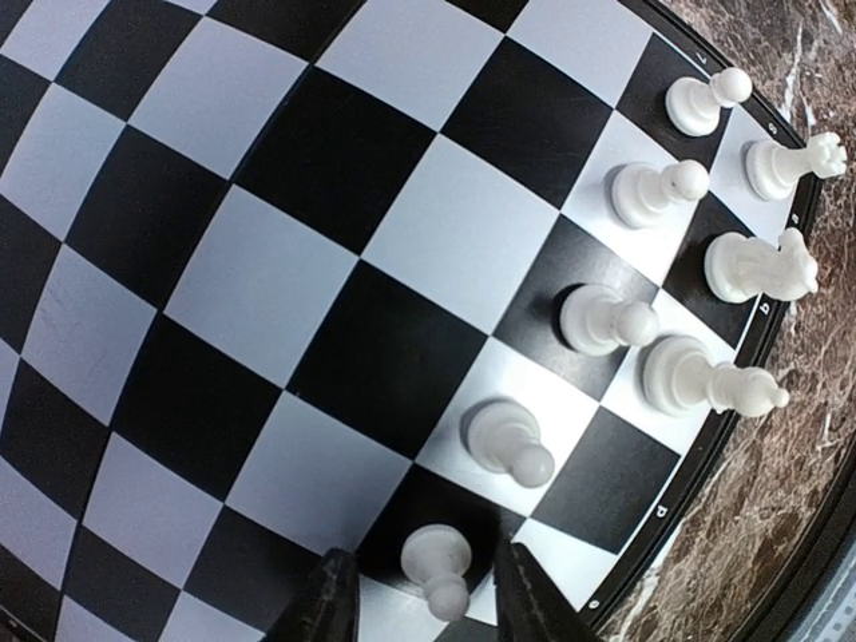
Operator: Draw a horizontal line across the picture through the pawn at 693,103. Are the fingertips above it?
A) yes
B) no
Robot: B) no
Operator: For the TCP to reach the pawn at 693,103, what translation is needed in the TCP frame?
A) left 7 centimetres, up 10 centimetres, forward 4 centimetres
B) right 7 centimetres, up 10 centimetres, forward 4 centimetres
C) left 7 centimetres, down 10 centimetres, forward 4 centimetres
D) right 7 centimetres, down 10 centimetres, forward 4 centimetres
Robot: B) right 7 centimetres, up 10 centimetres, forward 4 centimetres
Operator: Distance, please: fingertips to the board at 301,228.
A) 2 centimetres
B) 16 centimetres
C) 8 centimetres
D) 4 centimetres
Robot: C) 8 centimetres
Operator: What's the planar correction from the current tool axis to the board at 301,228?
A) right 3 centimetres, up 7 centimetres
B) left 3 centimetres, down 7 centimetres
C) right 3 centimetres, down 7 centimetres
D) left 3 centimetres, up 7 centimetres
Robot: D) left 3 centimetres, up 7 centimetres
